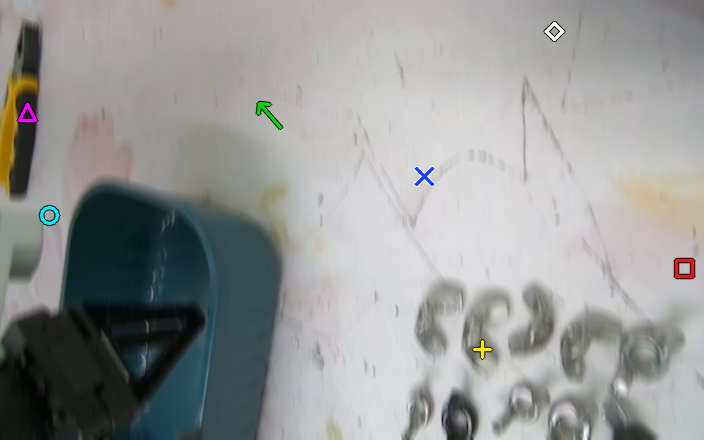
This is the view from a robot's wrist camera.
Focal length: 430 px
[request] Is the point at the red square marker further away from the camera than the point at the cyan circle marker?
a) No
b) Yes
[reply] a)
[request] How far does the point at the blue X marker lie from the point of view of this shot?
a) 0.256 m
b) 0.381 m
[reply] a)
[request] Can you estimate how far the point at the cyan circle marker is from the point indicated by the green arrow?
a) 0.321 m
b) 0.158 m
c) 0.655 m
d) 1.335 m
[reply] a)
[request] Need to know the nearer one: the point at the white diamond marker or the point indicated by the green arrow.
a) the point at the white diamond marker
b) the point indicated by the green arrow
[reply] a)
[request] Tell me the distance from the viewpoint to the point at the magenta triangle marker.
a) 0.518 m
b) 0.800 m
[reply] a)
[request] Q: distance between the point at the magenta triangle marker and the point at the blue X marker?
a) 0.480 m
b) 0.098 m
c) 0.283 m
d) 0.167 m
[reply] a)
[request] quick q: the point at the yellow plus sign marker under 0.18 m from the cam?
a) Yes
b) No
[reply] b)
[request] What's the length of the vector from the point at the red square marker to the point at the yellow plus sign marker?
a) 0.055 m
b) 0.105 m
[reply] b)
